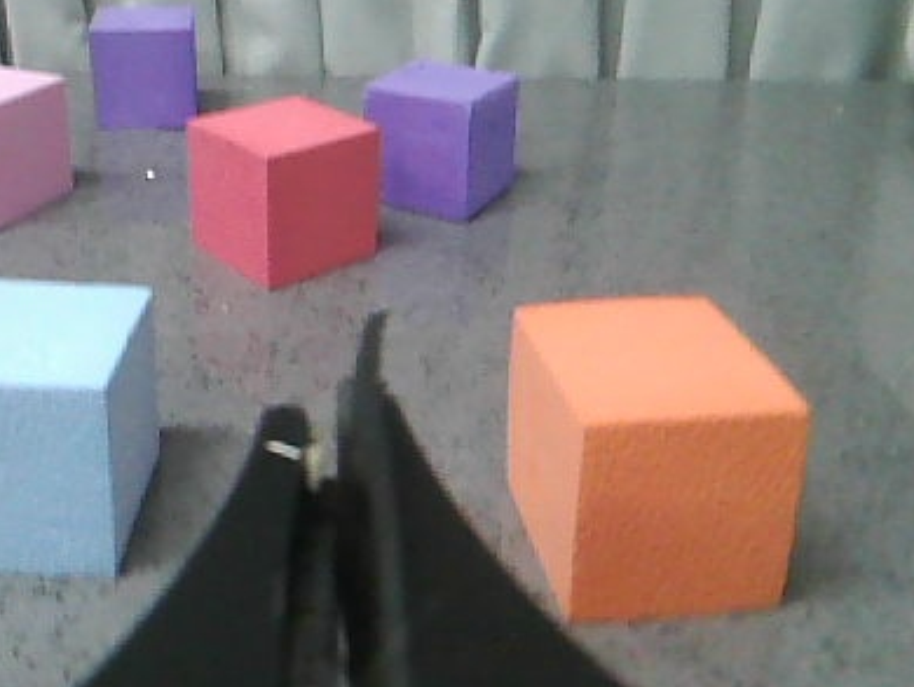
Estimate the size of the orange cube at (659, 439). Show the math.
Physical span ≈ 8.6 cm
Edge pixels: (659, 298), (659, 615)
Span in the image = 615 - 298 = 317 px
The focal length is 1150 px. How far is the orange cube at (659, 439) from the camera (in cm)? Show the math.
Distance = focal length * physical span / span in the image = 1150 * 8.6 / 317 = 31.2 cm
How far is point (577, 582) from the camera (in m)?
0.298
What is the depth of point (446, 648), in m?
0.071
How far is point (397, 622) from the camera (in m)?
0.075
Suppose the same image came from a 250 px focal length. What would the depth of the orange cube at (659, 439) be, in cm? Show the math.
Distance = focal length * physical span / span in the image = 250 * 8.6 / 317 = 6.8 cm
